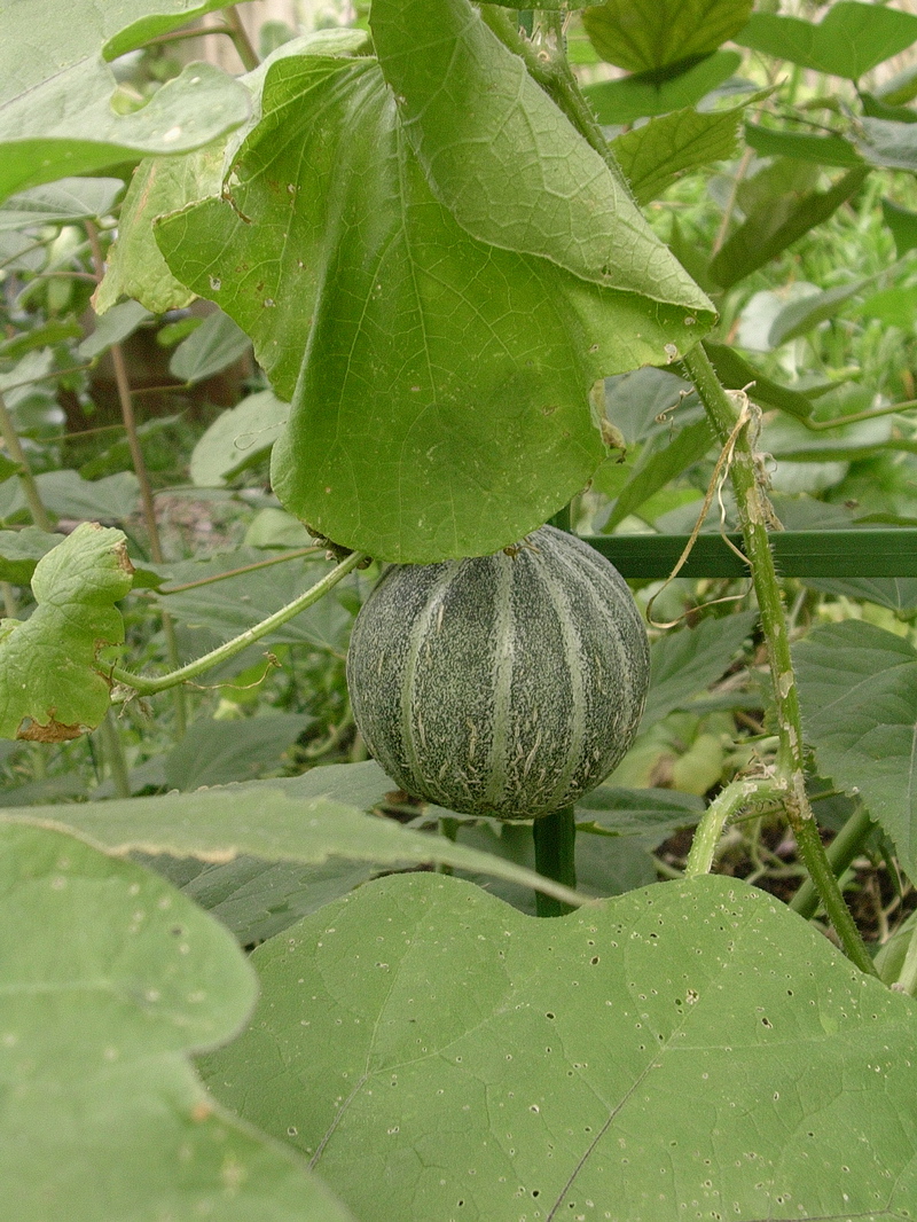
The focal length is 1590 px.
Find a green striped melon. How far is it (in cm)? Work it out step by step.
Position in the image: (501, 676)
Endpoints: (354, 718), (645, 634)
Apparent size = √((645 − 354)² + (718 − 634)²) = 303 px
Actual size ≈ 14.9 cm
Depth = focal length × actual size ÷ apparent size = 1590 × 14.9 ÷ 303 = 78.2 cm
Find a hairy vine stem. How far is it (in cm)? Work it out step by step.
Position in the image: (749, 522)
Endpoints: (557, 45), (874, 969)
Apparent size = √((874 − 557)² + (969 − 45)²) = 977 px
Actual size ≈ 45.2 cm
Depth = focal length × actual size ÷ apparent size = 1590 × 45.2 ÷ 977 = 73.6 cm
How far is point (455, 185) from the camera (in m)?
0.642
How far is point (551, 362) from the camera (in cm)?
68.9
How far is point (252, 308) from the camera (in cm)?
73.1
